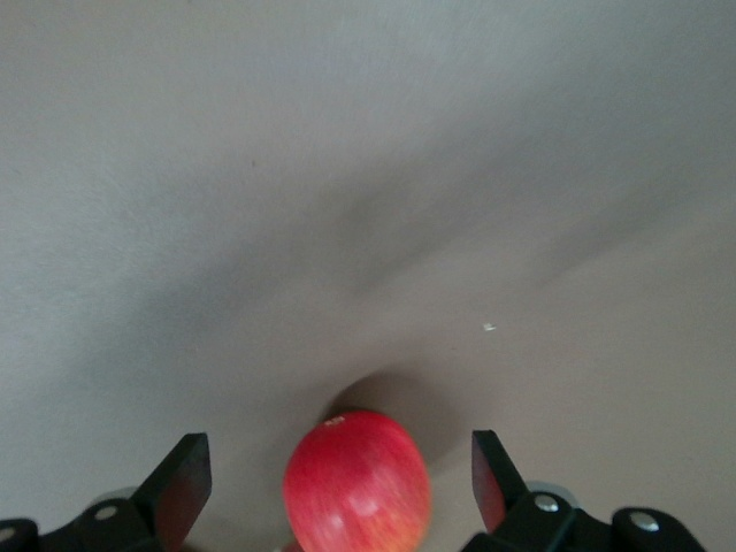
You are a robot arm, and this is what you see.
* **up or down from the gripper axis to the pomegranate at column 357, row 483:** down
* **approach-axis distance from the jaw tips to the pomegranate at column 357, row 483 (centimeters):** 5.3
